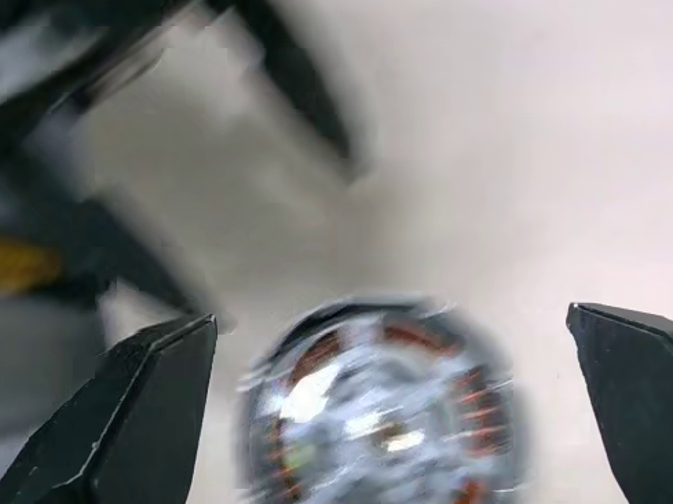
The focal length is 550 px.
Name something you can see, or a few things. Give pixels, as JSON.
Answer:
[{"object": "housing", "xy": [380, 433]}]

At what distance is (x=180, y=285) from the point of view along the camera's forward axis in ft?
0.459

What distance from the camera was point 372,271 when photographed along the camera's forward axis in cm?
21.3

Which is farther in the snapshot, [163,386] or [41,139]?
[41,139]

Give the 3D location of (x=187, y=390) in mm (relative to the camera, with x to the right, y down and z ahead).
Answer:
(-24, 22, 86)

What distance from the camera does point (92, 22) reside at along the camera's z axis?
0.366 ft

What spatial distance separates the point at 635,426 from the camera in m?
0.081

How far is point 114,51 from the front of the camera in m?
0.117

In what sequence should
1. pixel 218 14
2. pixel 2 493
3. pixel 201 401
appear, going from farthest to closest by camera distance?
1. pixel 218 14
2. pixel 201 401
3. pixel 2 493

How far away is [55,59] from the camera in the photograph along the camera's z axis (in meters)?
0.111

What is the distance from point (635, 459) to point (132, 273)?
11.2cm

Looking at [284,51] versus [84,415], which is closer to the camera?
[84,415]

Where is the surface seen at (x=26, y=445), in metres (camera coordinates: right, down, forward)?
(-0.037, 0.023, 0.063)

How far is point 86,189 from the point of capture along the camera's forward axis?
130 mm

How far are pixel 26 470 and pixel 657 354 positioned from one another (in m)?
0.084

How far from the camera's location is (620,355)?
87 millimetres

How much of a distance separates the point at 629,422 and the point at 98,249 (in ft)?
0.382

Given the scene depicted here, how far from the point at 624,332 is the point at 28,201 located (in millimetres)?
124
